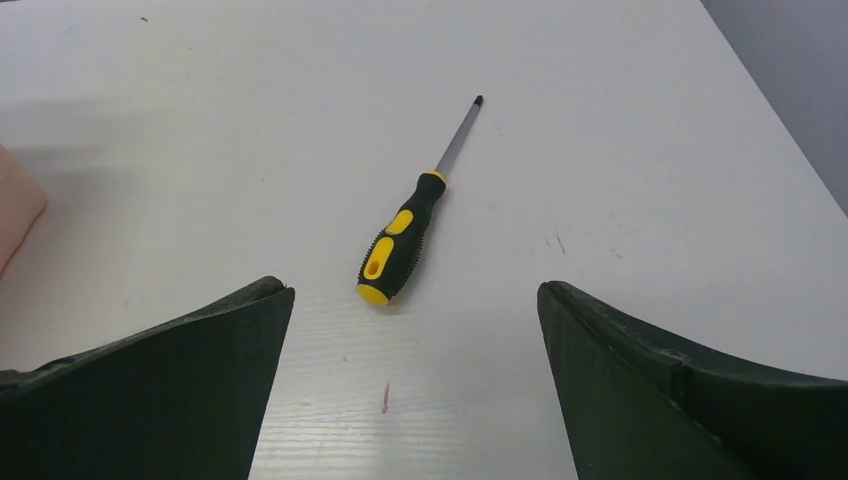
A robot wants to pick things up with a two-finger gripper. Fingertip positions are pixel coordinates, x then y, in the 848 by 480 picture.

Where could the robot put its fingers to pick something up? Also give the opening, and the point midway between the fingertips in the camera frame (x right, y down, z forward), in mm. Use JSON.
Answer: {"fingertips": [[377, 226], [443, 247]], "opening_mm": 48, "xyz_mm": [-7, -1, 285]}

